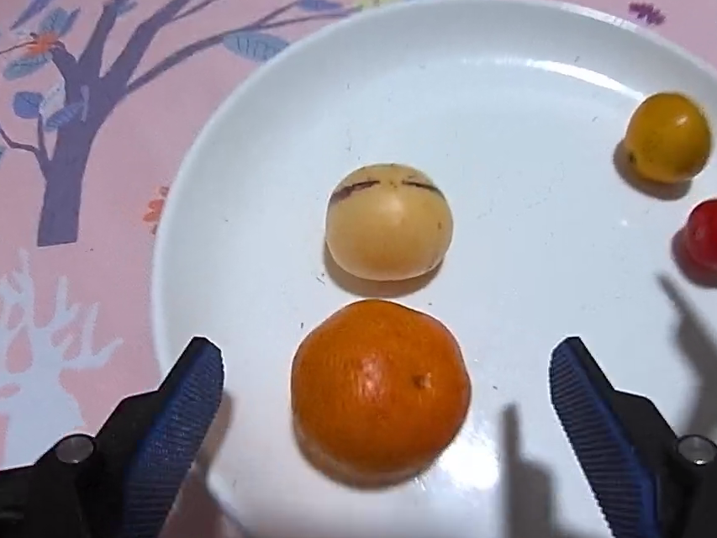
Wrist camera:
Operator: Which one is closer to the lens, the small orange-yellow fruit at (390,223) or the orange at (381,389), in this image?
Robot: orange
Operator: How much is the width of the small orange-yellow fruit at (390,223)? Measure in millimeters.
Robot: 40
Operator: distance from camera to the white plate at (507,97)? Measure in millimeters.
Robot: 226
